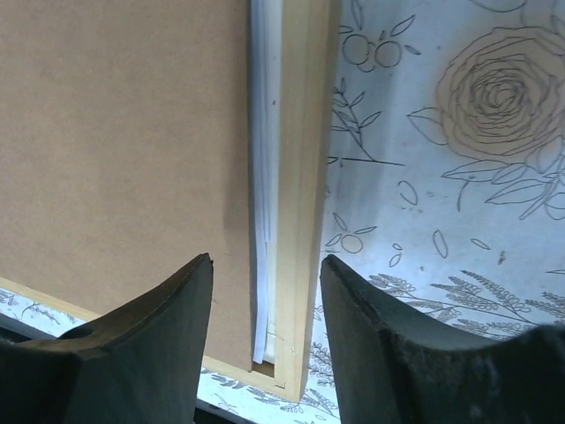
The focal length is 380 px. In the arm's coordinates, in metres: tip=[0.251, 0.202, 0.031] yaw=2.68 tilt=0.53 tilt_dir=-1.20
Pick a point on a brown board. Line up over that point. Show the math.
Brown board: at (70, 101)
Where the gripper would land: (279, 244)
Offset right in the picture ≈ -0.104 m
Offset up in the picture ≈ 0.050 m
Picture right, in the arm's axes = (cos(yaw), sin(yaw)) = (cos(2.68), sin(2.68)) = (-0.895, 0.445)
Picture up, in the arm's axes = (-sin(yaw), cos(yaw)) = (-0.445, -0.895)
Move = offset right * picture right + offset up * picture up = -0.104 * (-0.895, 0.445) + 0.050 * (-0.445, -0.895) = (0.071, -0.091) m
New position = tip + move = (0.251, 0.202) + (0.071, -0.091) = (0.322, 0.111) m
Distance to move = sqrt(0.071^2 + (-0.091)^2) = 0.115 m
Lined up before moving (within 0.02 m)? 0.115 >= 0.02, so no
